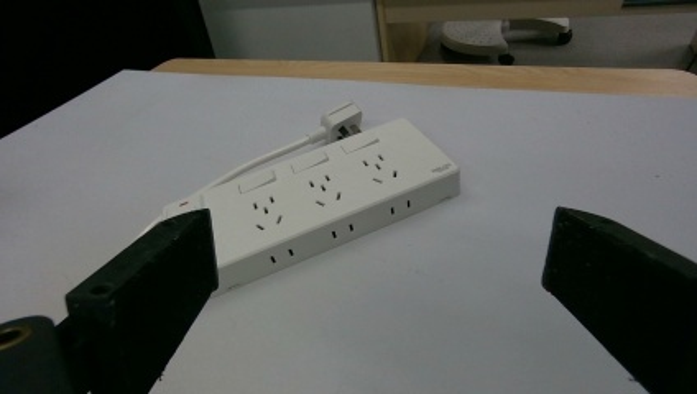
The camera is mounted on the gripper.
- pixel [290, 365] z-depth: 194 millimetres
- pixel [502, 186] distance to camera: 264 millimetres
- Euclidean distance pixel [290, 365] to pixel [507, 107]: 291 millimetres
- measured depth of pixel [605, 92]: 353 millimetres
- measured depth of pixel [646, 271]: 68 millimetres
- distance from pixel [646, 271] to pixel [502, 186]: 205 millimetres
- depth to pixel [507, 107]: 336 millimetres
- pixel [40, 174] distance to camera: 406 millimetres
